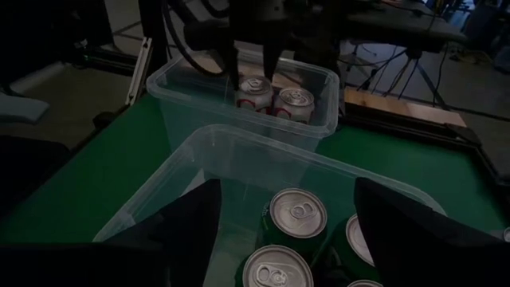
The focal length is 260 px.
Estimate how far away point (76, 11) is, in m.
0.628
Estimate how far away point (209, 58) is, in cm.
47.2
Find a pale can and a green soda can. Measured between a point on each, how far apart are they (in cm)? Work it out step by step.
Pale can: pixel (253, 95), depth ~ 39.2 cm
Green soda can: pixel (275, 267), depth ~ 20.4 cm
Offset across the image ~ 17.2 cm
Depth offset = 39.2 - 20.4 = 18.8 cm
Total distance = sqrt(offset across the image**2 + depth offset**2) = sqrt(17.2**2 + 18.8**2) = 25.5 cm
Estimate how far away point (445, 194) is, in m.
0.459
